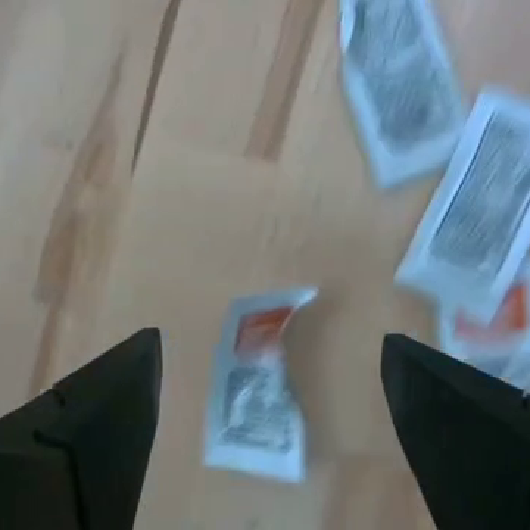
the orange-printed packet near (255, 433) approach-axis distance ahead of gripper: 29 mm
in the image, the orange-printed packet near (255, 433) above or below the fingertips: below
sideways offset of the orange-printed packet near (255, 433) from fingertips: left 3 mm
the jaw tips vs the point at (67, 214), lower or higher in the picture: lower
